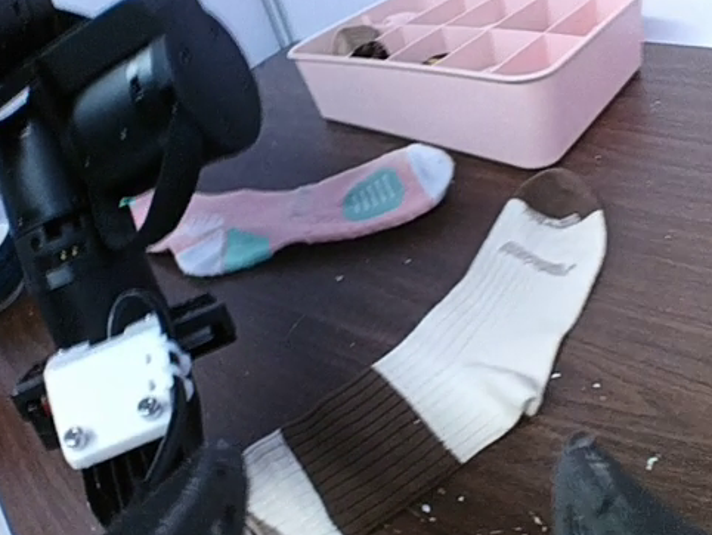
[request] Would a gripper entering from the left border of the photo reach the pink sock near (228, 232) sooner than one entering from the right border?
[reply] yes
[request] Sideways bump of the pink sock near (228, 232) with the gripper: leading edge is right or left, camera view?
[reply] left
